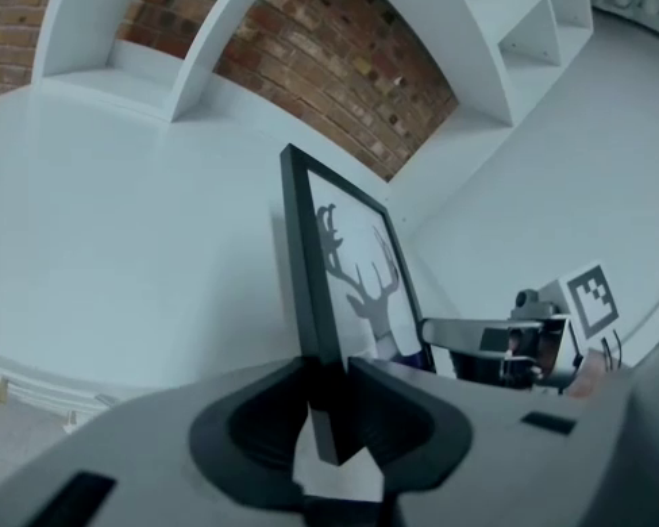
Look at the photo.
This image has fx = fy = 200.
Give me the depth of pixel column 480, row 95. Approximately 16.9 inches
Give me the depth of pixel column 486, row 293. Approximately 22.7 inches
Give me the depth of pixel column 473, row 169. Approximately 20.5 inches
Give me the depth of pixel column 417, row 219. Approximately 25.6 inches
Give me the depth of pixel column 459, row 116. Approximately 22.2 inches
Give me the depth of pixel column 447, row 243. Approximately 23.4 inches
